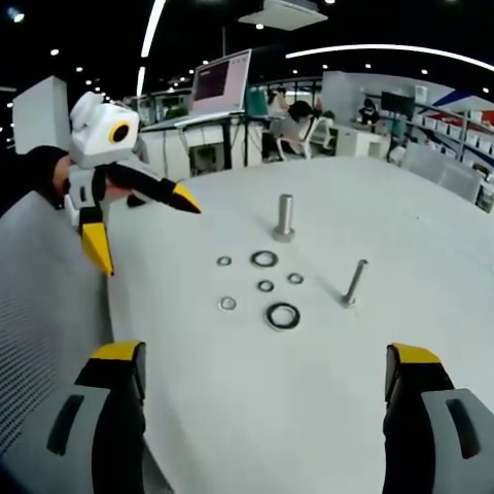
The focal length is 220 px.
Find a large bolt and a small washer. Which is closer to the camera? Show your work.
Large bolt: pixel (283, 232), depth ≈ 31.7 cm
Small washer: pixel (272, 257), depth ≈ 28.7 cm
Depths: 28.7 < 31.7
Answer: small washer
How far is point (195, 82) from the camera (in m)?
0.786
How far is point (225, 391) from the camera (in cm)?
14.8
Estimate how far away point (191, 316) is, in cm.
20.9
